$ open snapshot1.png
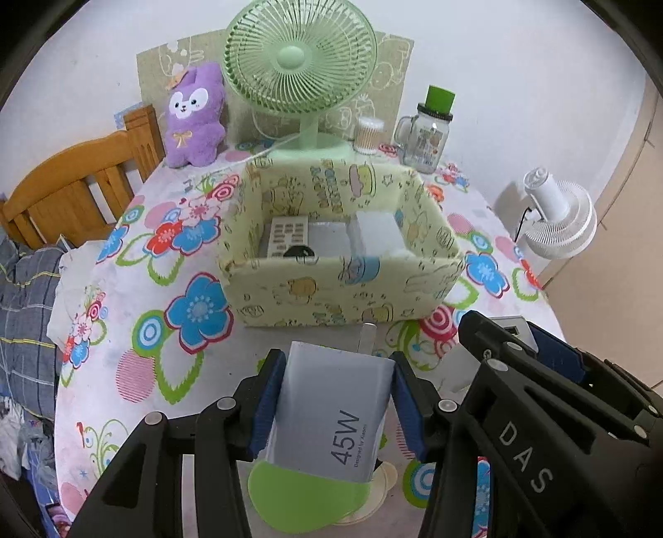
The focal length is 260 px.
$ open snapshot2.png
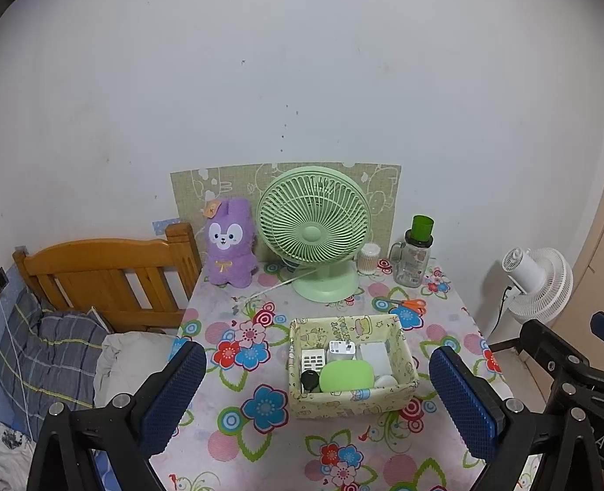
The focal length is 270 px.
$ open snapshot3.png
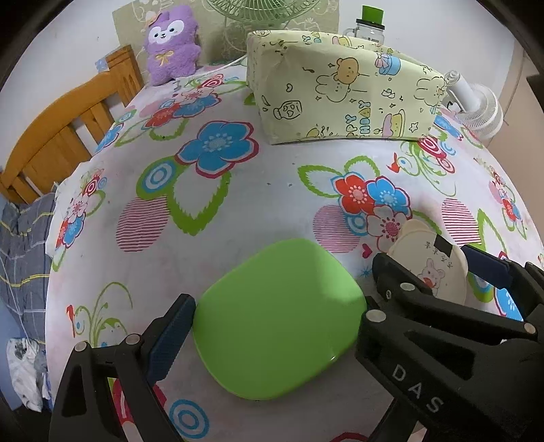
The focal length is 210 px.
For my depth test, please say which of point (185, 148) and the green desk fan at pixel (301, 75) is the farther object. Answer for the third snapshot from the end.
Point (185, 148)
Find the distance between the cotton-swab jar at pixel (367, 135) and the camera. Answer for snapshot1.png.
45.0 centimeters
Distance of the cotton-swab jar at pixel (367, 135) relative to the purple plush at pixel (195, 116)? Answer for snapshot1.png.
34.5 centimeters
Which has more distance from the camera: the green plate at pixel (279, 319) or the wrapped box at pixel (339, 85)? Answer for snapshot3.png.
The wrapped box
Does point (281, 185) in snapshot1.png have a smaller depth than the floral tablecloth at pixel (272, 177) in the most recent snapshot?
Nope
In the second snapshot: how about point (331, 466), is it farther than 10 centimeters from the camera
Yep
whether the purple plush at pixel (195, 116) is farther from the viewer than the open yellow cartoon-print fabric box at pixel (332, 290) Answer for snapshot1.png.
Yep
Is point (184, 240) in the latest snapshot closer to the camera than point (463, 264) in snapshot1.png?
Yep
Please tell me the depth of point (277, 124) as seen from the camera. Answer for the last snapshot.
16.0 centimeters
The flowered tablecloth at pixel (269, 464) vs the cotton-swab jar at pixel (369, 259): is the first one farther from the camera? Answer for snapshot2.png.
Nope
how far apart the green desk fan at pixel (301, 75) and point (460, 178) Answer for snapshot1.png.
41.2 centimeters
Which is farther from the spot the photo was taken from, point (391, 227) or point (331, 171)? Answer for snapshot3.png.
Point (331, 171)
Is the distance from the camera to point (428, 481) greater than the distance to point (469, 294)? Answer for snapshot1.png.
Nope
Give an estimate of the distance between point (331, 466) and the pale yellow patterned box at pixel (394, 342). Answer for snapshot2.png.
24.6 centimeters
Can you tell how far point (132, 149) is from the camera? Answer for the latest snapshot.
20.4 centimeters
